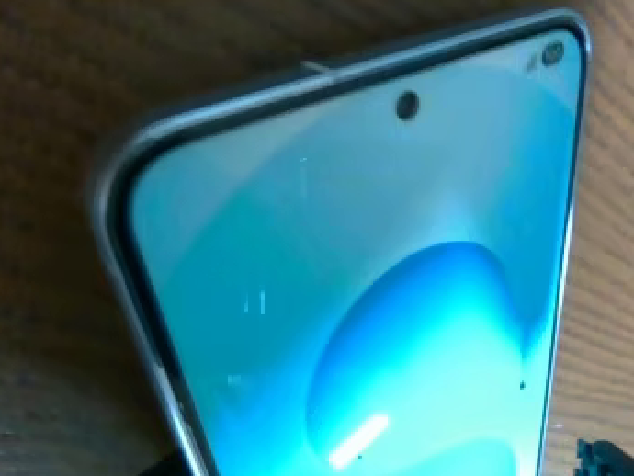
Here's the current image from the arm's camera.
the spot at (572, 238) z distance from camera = 11.4 centimeters.
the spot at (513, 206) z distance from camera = 8.5 centimeters.
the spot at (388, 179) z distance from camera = 7.1 centimeters.
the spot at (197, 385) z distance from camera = 6.9 centimeters.
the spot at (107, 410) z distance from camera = 8.6 centimeters.
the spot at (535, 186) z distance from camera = 8.6 centimeters.
